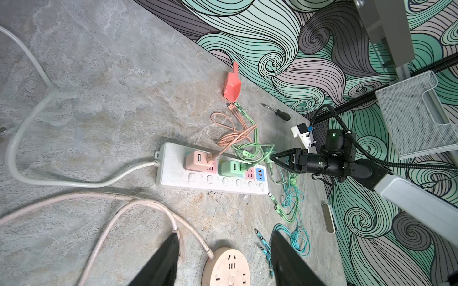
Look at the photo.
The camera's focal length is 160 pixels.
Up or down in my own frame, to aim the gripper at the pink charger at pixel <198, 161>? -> down
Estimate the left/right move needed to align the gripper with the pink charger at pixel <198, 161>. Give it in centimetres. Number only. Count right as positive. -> -4.6
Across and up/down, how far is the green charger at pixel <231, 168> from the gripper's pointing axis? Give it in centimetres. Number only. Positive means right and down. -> [1.6, 9.8]
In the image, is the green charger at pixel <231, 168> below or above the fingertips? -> above
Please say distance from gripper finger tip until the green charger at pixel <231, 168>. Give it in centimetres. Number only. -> 23.9
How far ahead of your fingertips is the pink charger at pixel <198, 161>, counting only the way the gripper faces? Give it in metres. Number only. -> 0.185
